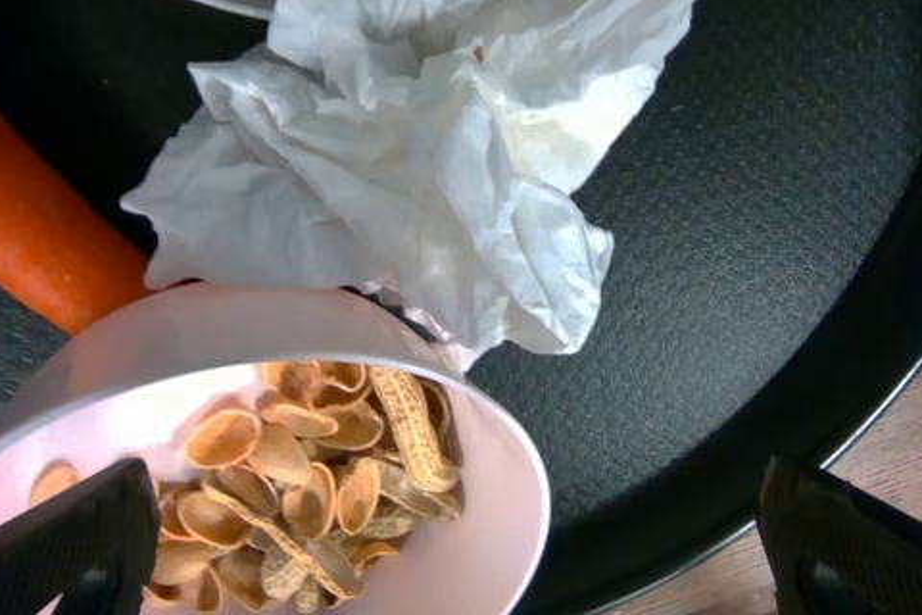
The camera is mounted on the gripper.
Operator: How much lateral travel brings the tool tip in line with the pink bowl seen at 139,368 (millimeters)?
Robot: 50 mm left, more or less.
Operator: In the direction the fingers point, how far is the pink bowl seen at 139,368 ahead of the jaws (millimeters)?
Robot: Around 10 mm to go.
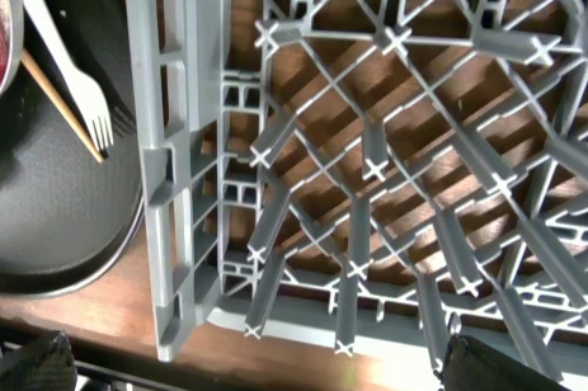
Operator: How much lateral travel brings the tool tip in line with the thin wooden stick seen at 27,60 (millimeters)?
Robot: 170 mm left, more or less.
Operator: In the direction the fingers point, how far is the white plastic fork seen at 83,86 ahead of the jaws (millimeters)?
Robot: Around 229 mm to go.
